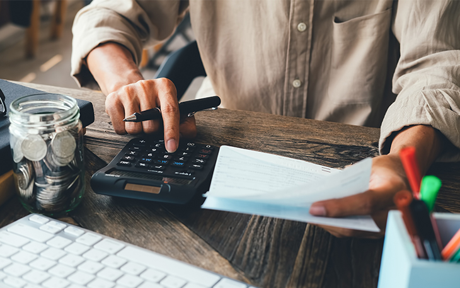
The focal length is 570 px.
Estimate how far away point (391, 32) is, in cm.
106.3
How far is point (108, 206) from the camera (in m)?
0.670
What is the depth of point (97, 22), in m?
1.043
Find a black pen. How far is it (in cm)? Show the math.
Pixel: (182, 108)
Edges: (123, 120), (220, 101)
Size in the image = √((220 − 123)² + (120 − 101)²) = 99 px
True size ≈ 14.5 cm
Distance = focal length × true size / size in the image = 570 × 14.5 / 99 = 83.5 cm
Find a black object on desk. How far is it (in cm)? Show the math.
Pixel: (157, 171)
Edges: (92, 178), (214, 165)
Size in the image = √((214 − 92)² + (178 − 165)²) = 123 px
True size ≈ 14.9 cm
Distance = focal length × true size / size in the image = 570 × 14.9 / 123 = 69.0 cm
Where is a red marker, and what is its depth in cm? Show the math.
Pixel: (408, 220)
Edges: (399, 191), (423, 258)
Size in the image = √((423 − 399)² + (258 − 191)²) = 71 px
True size ≈ 5.9 cm
Distance = focal length × true size / size in the image = 570 × 5.9 / 71 = 47.4 cm
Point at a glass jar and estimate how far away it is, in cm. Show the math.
Pixel: (46, 152)
Edges: (41, 93), (53, 215)
Size in the image = √((53 − 41)² + (215 − 93)²) = 123 px
True size ≈ 13.5 cm
Distance = focal length × true size / size in the image = 570 × 13.5 / 123 = 62.6 cm
